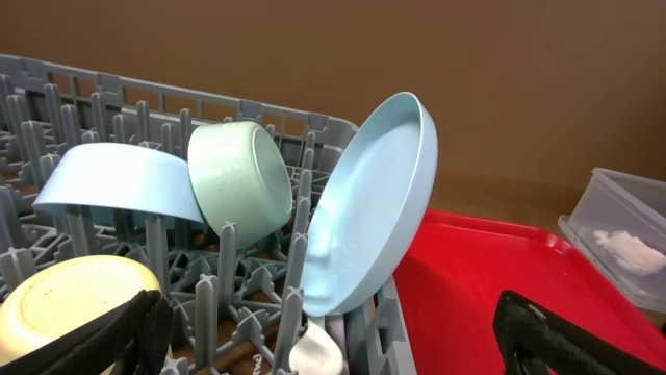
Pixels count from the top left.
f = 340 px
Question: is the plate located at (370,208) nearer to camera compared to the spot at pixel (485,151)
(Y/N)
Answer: Y.

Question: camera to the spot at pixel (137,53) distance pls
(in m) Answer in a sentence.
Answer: The spot at pixel (137,53) appears at a camera distance of 0.526 meters.

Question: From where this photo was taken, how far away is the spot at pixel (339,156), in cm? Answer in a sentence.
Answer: From the lens, the spot at pixel (339,156) is about 49.0 centimeters away.

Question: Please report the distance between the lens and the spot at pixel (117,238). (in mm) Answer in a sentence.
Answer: The distance from the camera to the spot at pixel (117,238) is 300 millimeters.

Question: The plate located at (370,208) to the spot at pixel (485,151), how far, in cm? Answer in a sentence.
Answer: The distance of the plate located at (370,208) from the spot at pixel (485,151) is about 45.6 centimeters.

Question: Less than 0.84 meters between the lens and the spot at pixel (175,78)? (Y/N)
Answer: Y.

